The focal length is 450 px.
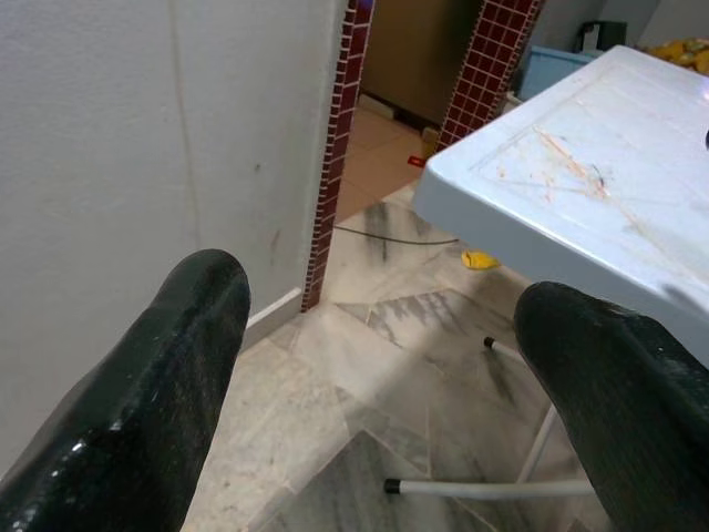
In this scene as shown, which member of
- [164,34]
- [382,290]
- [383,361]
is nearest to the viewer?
[164,34]

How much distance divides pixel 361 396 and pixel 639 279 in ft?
2.659

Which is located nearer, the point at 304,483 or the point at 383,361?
the point at 304,483

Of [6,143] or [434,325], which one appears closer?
[6,143]

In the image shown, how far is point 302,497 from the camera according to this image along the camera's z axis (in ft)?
2.808

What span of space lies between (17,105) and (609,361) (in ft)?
1.868

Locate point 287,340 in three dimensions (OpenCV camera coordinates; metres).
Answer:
(-0.174, 0.191, 1.109)

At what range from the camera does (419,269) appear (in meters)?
1.403

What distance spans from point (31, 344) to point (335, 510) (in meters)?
0.589

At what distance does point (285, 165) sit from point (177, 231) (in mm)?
239

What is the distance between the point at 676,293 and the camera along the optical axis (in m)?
0.291

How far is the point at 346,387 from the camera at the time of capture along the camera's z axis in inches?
40.94

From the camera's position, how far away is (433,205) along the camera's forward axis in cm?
36.2

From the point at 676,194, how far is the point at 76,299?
73.3 cm

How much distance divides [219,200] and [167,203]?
10.2cm

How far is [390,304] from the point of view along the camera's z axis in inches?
50.16

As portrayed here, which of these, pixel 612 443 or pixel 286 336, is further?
pixel 286 336

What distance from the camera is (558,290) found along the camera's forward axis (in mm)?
95

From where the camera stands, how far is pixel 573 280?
1.040ft

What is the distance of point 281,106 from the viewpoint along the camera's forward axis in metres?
0.760

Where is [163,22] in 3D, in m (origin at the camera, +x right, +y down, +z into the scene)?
(-0.229, -0.283, 0.526)

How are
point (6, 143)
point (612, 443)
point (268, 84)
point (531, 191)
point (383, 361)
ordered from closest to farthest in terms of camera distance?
1. point (612, 443)
2. point (531, 191)
3. point (6, 143)
4. point (268, 84)
5. point (383, 361)

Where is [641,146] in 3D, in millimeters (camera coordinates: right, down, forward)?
(308, -126, 485)
